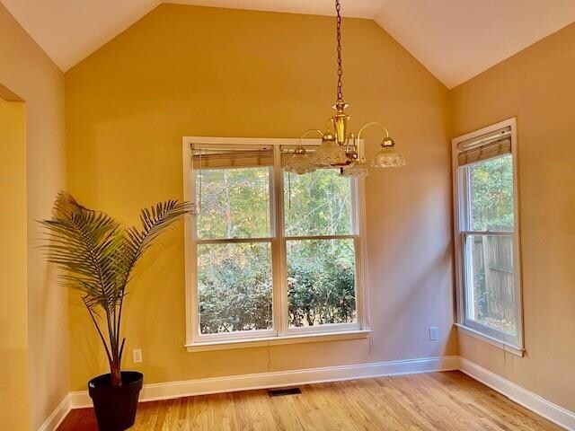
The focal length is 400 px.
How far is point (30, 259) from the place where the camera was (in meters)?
2.56

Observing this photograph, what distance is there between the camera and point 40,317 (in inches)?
106

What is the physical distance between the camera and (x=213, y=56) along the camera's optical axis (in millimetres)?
3443

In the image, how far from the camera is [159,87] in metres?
3.35

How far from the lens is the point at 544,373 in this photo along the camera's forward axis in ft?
9.40

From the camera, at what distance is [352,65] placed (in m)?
3.70

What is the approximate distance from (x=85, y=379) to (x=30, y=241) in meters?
1.32

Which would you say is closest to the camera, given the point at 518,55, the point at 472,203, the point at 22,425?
the point at 22,425

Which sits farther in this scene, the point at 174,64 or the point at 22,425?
the point at 174,64

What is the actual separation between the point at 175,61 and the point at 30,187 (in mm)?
1560

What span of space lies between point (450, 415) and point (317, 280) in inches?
57.9

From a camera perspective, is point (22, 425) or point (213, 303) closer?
point (22, 425)

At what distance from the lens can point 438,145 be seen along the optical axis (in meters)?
3.83

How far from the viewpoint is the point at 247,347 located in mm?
3443

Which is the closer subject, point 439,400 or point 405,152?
point 439,400

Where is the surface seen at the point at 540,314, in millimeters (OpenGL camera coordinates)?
(1840, -722, -2889)

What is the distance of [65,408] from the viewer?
3.05m

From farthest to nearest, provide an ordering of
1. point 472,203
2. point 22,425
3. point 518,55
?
point 472,203, point 518,55, point 22,425

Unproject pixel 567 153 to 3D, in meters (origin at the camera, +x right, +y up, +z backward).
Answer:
(1.88, 0.41, -2.66)

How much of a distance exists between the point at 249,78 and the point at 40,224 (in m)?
2.01

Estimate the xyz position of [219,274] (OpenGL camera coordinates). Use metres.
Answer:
(-0.60, -0.52, -3.49)

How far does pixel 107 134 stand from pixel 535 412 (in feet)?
12.9

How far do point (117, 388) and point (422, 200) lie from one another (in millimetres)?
2992
